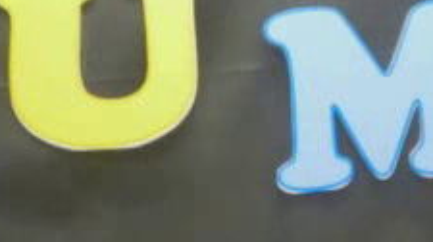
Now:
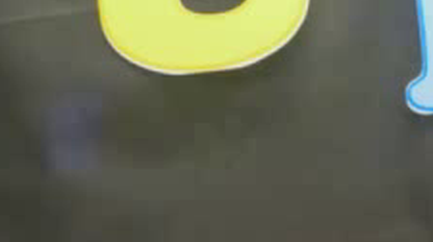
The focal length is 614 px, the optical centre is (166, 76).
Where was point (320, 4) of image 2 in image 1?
[206, 95]
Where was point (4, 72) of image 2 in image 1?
out of view
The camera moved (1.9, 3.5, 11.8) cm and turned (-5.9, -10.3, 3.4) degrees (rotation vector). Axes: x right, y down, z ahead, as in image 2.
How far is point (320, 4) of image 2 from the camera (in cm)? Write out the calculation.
Same point in image 1: (206, 95)
Lens distortion: too large to triangulate
Estimated depth ≈ 82.3 cm
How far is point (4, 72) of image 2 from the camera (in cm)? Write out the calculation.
Same point in image 1: out of view, so can't triangulate
Estimated depth ≈ 94.0 cm
